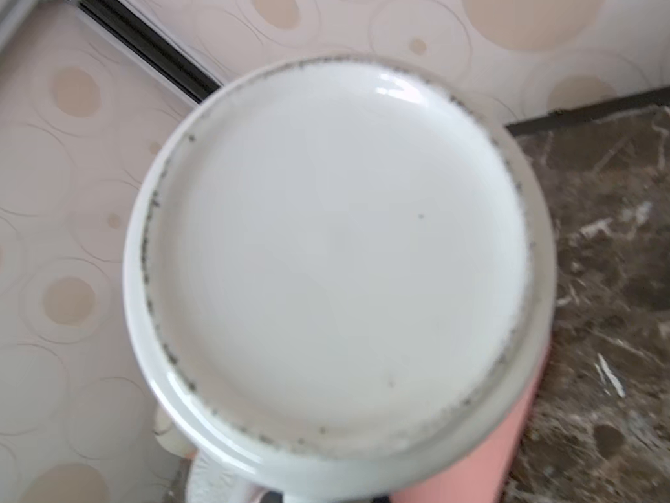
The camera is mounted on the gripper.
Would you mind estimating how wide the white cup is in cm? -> 7.1
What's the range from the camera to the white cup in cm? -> 7.9
